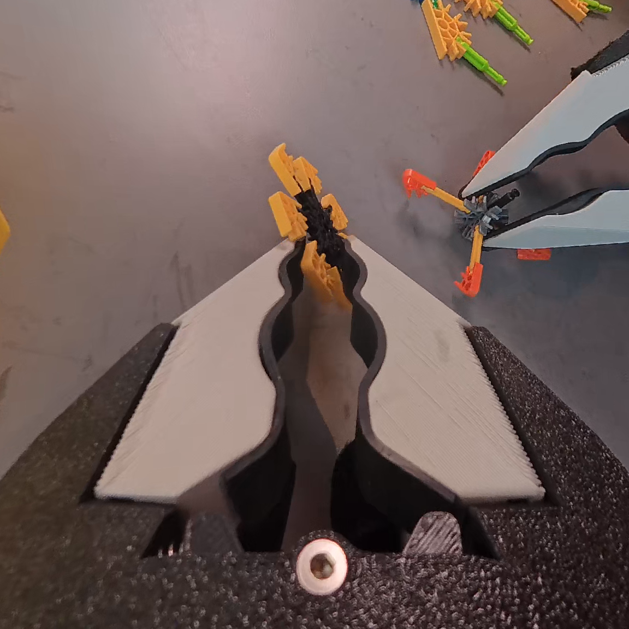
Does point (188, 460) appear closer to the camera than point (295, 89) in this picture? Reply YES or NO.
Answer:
YES
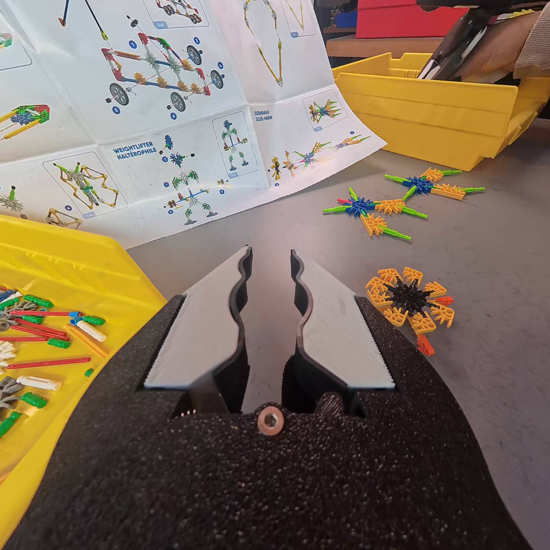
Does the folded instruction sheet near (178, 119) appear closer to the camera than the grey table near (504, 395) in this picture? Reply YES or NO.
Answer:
NO
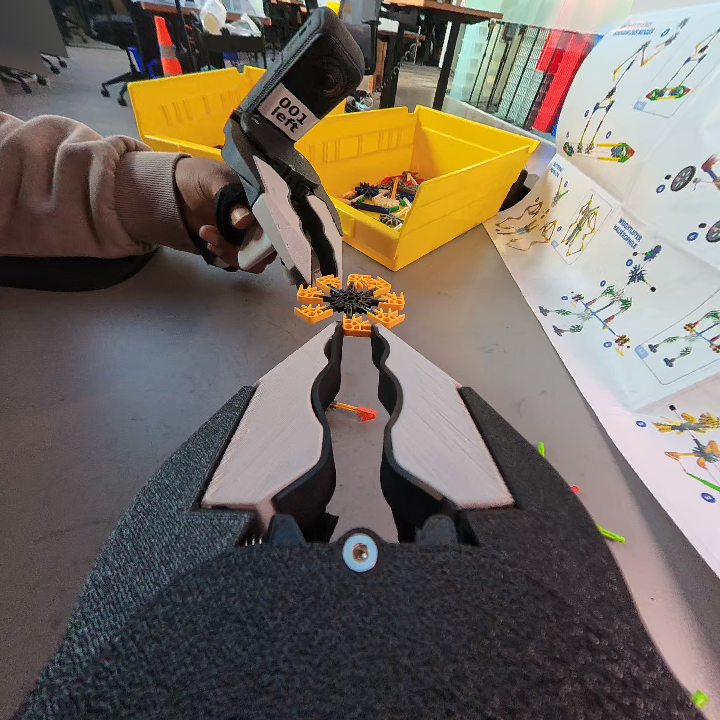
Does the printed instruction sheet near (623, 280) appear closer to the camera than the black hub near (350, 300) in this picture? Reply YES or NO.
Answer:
NO
